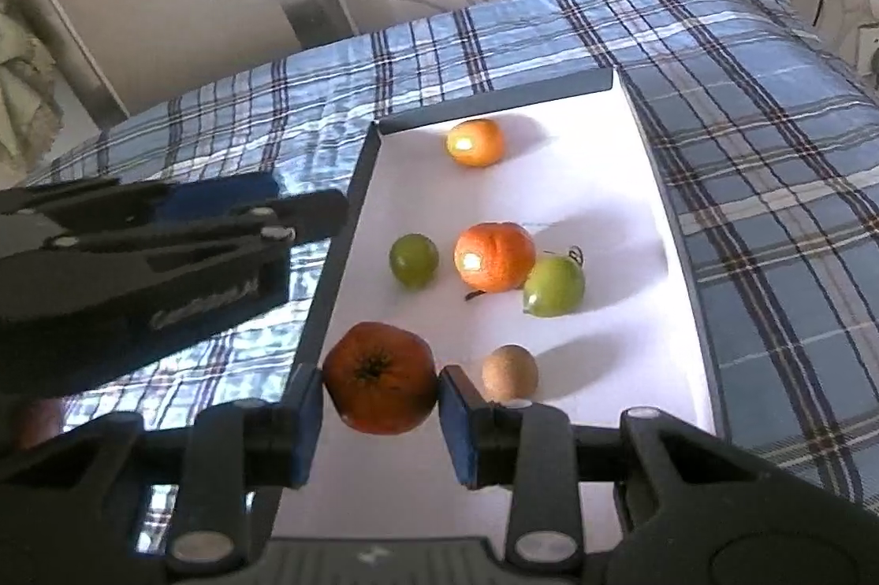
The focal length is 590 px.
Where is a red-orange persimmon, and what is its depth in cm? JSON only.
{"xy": [379, 388], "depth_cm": 12.9}
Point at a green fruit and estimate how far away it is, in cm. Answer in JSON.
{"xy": [554, 286], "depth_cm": 25.7}
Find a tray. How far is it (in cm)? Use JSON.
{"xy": [604, 209], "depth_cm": 30.9}
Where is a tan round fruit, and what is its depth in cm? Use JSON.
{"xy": [509, 372], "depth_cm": 23.2}
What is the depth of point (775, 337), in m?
0.210
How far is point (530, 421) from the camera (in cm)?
8.8
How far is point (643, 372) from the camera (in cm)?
22.8
